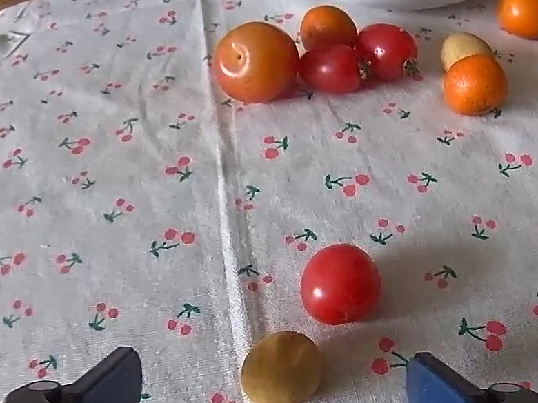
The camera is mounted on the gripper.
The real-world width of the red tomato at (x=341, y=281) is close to 28mm.
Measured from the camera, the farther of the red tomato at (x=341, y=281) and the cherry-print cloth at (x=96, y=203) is the cherry-print cloth.
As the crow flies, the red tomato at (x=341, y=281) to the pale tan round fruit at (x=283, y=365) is 36mm.
